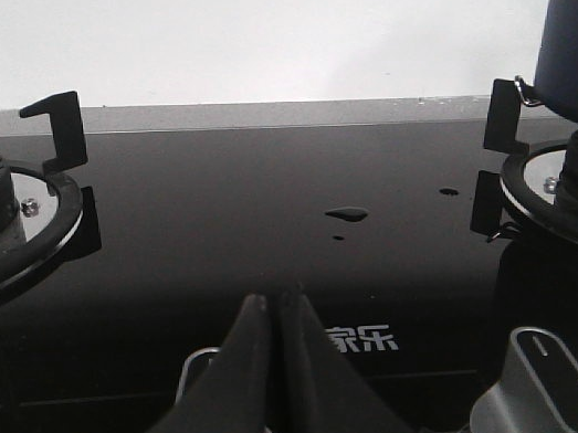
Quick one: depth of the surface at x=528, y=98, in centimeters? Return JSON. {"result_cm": 34.9}
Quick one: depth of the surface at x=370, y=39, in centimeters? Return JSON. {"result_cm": 53.4}
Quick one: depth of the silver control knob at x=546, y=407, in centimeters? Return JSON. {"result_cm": 16.4}
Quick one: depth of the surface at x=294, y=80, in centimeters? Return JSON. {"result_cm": 54.5}
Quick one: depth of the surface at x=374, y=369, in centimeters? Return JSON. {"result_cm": 21.7}
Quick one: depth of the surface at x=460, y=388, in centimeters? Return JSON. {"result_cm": 20.9}
